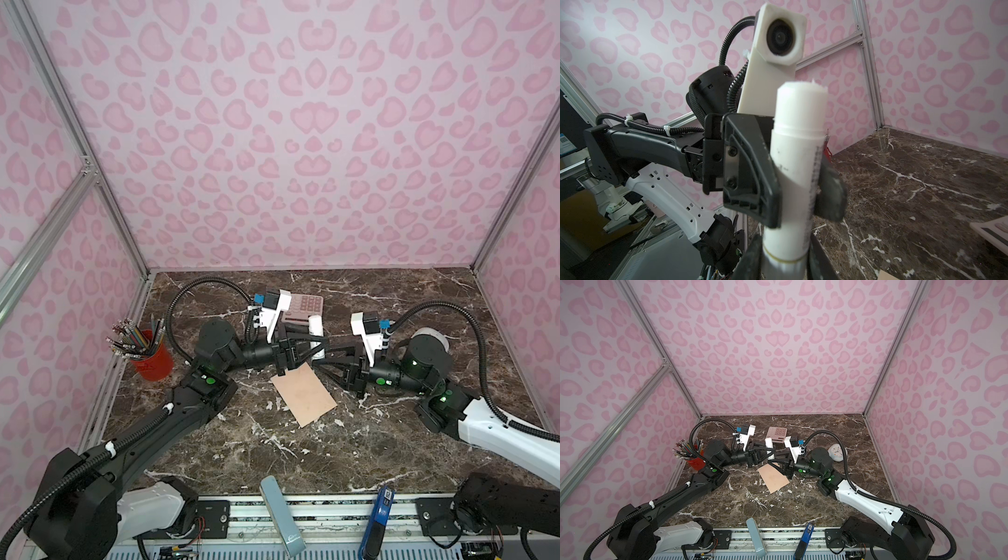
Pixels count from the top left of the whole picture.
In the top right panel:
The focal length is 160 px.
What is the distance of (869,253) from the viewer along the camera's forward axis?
0.338m

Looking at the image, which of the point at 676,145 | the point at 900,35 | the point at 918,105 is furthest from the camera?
the point at 918,105

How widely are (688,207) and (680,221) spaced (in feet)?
0.089

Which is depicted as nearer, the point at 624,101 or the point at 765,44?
the point at 765,44

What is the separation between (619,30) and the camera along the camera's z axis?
1.658 feet

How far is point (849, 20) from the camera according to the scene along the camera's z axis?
65.1 centimetres

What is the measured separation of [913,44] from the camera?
51.7 cm

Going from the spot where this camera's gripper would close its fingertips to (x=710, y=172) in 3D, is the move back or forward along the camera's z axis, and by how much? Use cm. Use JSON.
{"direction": "forward", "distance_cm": 3.3}

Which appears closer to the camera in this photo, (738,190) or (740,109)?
(738,190)

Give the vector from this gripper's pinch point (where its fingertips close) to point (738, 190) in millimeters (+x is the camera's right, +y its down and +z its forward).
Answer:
(-30, -17, 17)

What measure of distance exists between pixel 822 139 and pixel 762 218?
1.65 inches

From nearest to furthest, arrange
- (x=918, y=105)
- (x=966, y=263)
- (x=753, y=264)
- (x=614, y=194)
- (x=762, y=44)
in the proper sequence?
(x=753, y=264) → (x=762, y=44) → (x=966, y=263) → (x=918, y=105) → (x=614, y=194)

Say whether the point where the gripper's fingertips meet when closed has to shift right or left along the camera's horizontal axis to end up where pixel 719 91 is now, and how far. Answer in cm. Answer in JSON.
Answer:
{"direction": "left", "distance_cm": 7.4}

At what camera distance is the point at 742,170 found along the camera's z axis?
0.112 metres

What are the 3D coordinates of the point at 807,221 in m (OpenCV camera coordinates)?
(0.011, 0.034, 0.071)

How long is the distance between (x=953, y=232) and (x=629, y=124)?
0.646 m

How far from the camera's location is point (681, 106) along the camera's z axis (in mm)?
601

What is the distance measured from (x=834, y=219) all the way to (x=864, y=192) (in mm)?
475

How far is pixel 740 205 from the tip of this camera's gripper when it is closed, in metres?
0.028

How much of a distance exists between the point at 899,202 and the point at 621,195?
152.2 centimetres

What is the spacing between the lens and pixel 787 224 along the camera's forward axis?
0.069 m

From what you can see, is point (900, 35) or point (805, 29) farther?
point (900, 35)

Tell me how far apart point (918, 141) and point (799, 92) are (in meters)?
0.698

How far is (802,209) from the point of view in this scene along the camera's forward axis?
0.226ft

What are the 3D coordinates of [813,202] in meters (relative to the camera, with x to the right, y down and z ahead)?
(0.014, 0.027, 0.072)

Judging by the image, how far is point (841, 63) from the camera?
69.0cm

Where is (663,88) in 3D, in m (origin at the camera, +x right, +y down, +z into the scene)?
(-0.437, -0.176, 0.572)
